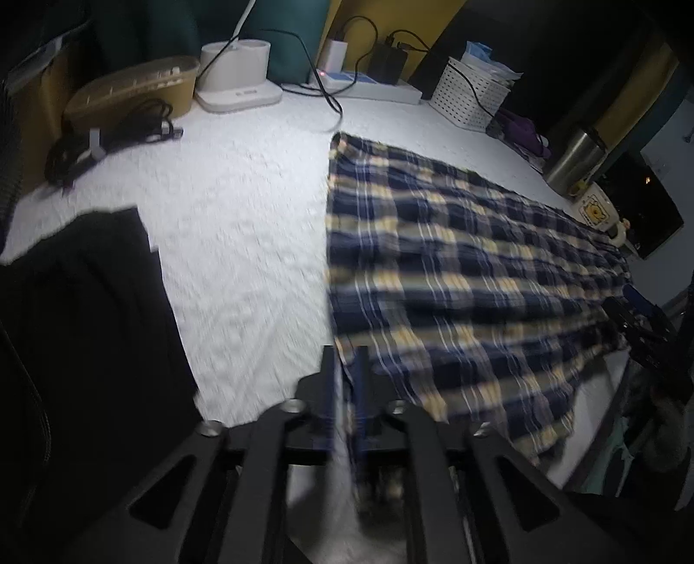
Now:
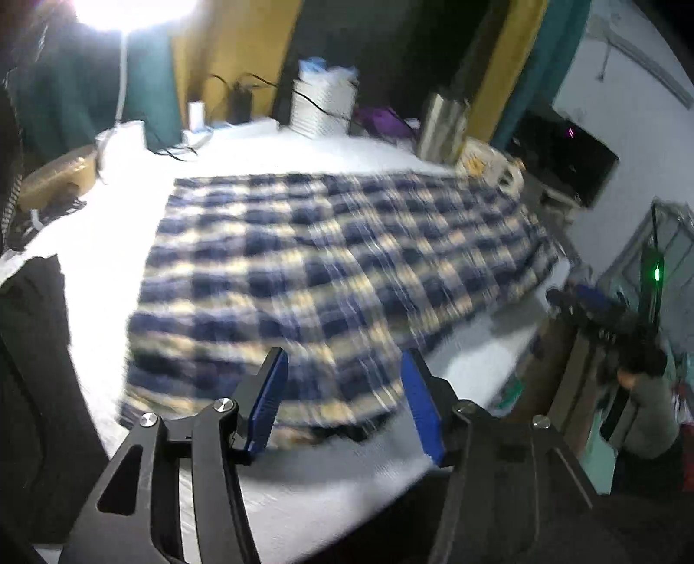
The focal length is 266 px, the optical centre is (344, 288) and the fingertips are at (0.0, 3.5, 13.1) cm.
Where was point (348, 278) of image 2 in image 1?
[547, 318]
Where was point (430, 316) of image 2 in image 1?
[580, 358]
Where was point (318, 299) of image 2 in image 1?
[527, 333]
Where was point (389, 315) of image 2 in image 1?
[564, 360]
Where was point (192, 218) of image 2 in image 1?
[377, 193]
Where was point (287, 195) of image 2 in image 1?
[475, 198]
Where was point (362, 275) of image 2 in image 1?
[553, 321]
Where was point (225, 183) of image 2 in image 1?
[404, 159]
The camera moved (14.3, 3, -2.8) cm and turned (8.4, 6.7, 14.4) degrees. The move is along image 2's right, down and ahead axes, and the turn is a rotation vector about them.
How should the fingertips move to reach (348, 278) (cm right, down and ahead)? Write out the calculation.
Match in image 1: (547, 318)
Lens distortion: too large to triangulate
Depth ~ 20.3 cm
Right of the camera = (x - centre x) * depth / focal length = (348 - 344) * 20.3 / 266 = 0.3 cm
Down from the camera = (y - centre y) * depth / focal length = (278 - 288) * 20.3 / 266 = -0.8 cm
Offset = (right, down, depth) - fingertips = (0.3, -0.8, 20.3) - (0.0, 3.5, 13.1) = (0.3, -4.3, 7.2) cm
Between the fingers? no
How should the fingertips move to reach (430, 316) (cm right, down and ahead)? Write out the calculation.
Match in image 1: (580, 358)
Lens distortion: too large to triangulate
Depth ~ 19.5 cm
Right of the camera ~ 6.6 cm
Down from the camera ~ 2.1 cm
Offset = (right, down, depth) - fingertips = (6.6, 2.1, 19.5) - (0.0, 3.5, 13.1) = (6.6, -1.4, 6.4) cm
Between the fingers? no
